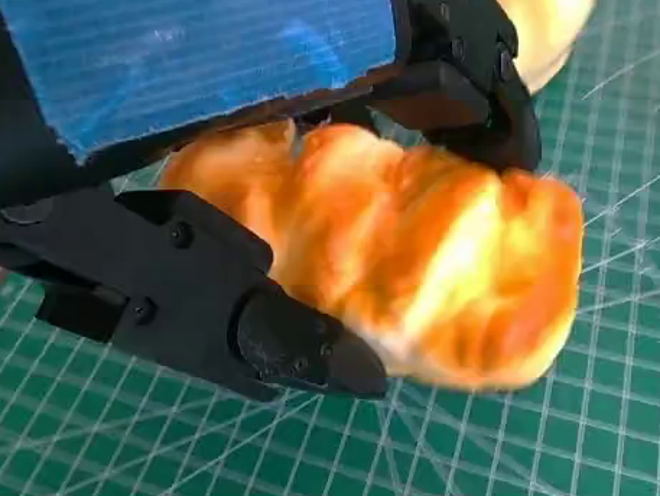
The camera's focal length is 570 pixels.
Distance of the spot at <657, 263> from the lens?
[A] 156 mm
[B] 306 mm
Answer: A
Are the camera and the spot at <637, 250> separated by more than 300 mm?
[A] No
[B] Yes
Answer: A
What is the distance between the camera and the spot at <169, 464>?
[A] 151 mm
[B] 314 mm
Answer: A
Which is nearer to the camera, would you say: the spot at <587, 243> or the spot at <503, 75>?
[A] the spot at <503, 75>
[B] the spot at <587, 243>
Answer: A
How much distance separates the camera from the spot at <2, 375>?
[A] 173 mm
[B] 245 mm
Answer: A
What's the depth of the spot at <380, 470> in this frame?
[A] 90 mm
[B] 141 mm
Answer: B
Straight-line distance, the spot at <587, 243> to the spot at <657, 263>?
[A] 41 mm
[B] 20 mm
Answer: B
